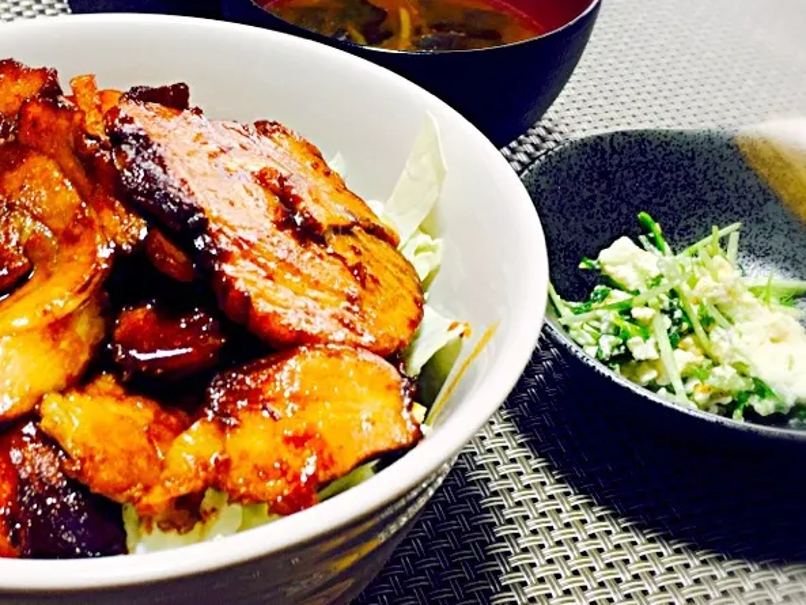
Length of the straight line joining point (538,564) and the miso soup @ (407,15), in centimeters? Roughly 18.4 cm in a straight line.
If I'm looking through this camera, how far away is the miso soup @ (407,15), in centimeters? Close to 39.2 cm.
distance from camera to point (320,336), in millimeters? About 252 mm.
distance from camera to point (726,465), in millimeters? About 308 mm.
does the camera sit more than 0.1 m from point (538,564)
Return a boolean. true
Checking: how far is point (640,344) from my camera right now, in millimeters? The camera is 328 mm from point (640,344).
